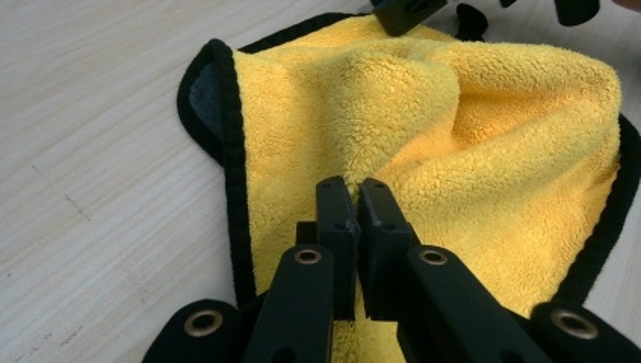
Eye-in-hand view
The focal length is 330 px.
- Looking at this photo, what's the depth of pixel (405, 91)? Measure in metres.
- approximately 0.128 metres
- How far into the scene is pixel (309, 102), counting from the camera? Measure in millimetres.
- approximately 161 millimetres
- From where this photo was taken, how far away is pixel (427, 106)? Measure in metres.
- approximately 0.129 metres
